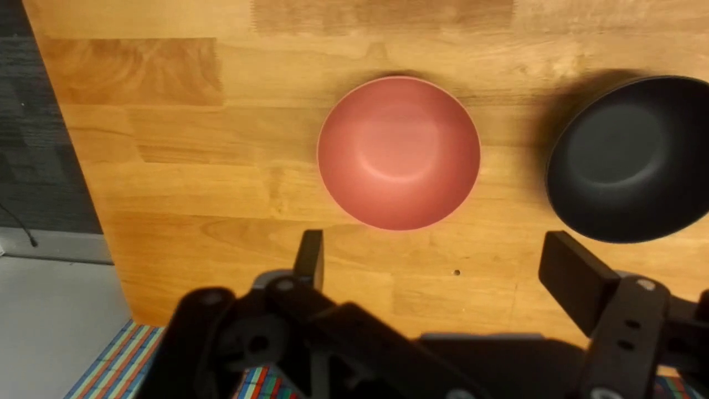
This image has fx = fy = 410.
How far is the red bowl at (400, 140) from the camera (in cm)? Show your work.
Real size ≈ 17.3 cm
Opposite edges: (327, 189), (470, 118)
Size in pixels = √((470 - 327)² + (189 - 118)²) = 160 px
Distance from the camera = focal length · real size / size in pixels = 410 · 17.3 / 160 = 44.3 cm
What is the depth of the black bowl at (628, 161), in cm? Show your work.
Real size ≈ 17.0 cm
Opposite edges: (627, 83), (627, 242)
Size in pixels = 242 - 83 = 159 px
Distance from the camera = focal length · real size / size in pixels = 410 · 17.0 / 159 = 43.8 cm
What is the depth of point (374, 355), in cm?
8.1
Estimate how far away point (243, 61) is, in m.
0.471
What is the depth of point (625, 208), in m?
0.464
